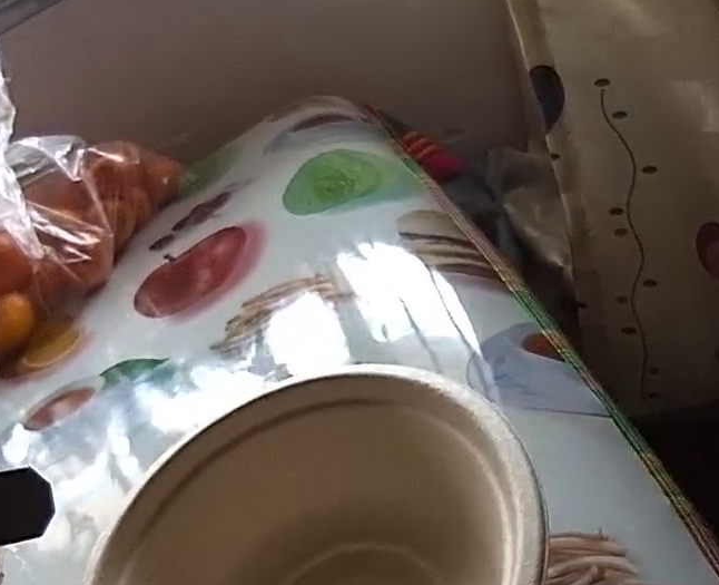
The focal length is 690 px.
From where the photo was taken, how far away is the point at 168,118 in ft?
2.07

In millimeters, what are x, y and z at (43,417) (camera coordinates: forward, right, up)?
(351, -178, -61)

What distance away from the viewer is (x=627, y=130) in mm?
393

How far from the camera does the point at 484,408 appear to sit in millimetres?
166

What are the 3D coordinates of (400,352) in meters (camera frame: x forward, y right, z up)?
(0.275, 0.016, -0.024)

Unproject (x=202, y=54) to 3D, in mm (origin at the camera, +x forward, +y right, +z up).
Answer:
(613, -151, 229)

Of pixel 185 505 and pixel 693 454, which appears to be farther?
pixel 693 454

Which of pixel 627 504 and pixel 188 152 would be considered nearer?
pixel 627 504

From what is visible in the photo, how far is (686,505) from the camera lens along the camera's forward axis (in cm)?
19.0

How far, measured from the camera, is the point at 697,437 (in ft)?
1.76

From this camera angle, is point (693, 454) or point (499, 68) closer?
point (693, 454)

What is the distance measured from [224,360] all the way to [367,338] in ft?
0.26

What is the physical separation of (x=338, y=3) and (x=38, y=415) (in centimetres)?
45.2

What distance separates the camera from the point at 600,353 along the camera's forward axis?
0.45 metres

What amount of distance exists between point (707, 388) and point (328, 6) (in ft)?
1.54

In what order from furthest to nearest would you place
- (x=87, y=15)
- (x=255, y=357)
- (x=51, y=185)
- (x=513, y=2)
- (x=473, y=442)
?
(x=87, y=15), (x=51, y=185), (x=513, y=2), (x=255, y=357), (x=473, y=442)

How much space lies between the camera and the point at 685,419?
1.425ft

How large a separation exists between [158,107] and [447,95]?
280 millimetres

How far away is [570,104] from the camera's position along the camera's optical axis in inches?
15.98

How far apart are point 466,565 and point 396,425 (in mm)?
43

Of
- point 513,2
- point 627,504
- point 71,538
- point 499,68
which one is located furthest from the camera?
point 499,68

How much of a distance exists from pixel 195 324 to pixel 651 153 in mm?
285

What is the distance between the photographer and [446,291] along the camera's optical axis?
0.30m
